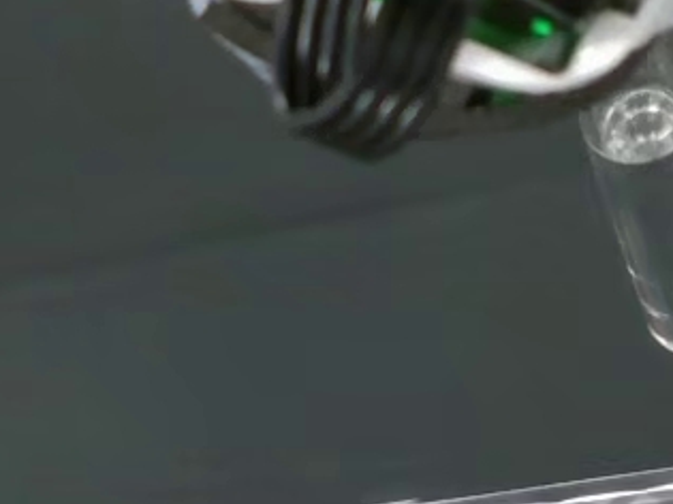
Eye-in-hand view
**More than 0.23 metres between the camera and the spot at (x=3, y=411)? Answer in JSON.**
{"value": true}

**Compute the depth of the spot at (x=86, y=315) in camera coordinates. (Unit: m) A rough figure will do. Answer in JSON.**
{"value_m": 0.57}

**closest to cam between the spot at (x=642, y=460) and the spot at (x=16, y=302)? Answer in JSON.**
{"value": "spot at (x=642, y=460)"}

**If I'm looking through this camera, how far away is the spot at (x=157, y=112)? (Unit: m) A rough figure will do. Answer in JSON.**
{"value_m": 0.65}

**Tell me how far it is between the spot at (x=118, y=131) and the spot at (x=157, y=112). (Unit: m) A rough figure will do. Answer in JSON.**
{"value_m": 0.02}

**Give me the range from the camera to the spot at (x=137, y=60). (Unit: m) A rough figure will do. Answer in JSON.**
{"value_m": 0.68}

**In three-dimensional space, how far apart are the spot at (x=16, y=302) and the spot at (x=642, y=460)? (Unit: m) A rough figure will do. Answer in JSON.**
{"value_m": 0.29}

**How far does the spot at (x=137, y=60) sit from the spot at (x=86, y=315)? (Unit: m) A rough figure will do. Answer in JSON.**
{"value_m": 0.17}

